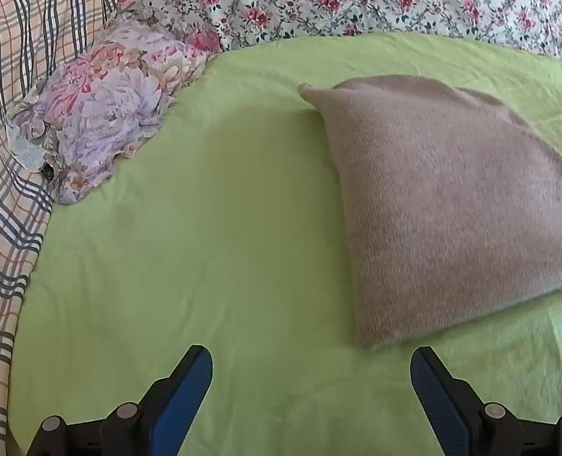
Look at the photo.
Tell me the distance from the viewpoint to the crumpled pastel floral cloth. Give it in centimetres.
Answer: Somewhere near 40.5 centimeters.
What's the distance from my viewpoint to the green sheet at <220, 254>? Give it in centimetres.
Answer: Roughly 23.1 centimeters.
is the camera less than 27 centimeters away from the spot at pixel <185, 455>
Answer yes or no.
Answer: Yes.
